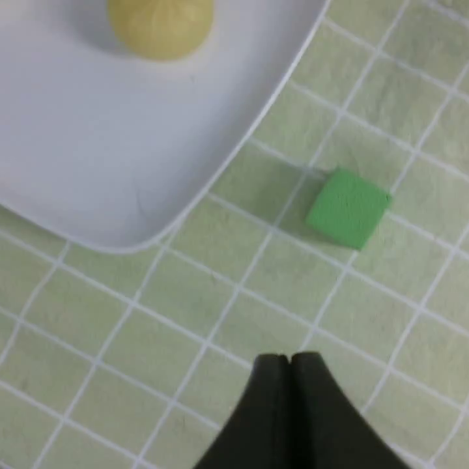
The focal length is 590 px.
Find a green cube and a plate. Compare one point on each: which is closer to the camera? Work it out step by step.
Green cube: at (350, 206), depth ≈ 30.5 cm
Plate: at (92, 134), depth ≈ 33.6 cm
Comparison: 30.5 < 33.6
Closer: green cube
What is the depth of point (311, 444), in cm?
8.2
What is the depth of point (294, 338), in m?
0.338
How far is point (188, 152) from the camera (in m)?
0.334
